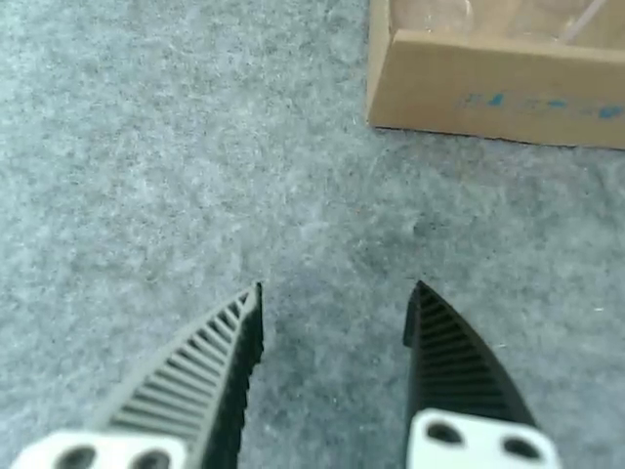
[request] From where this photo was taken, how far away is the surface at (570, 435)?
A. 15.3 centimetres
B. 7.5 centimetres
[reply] A
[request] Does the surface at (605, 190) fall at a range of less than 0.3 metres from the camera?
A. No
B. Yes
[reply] B
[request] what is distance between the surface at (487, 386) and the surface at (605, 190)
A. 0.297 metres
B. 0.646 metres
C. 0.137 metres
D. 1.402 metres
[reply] C
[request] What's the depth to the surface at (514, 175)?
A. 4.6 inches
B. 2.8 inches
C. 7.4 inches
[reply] C
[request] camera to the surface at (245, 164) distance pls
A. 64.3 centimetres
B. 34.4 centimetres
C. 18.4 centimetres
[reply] C
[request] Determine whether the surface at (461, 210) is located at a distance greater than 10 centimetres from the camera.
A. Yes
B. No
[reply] A
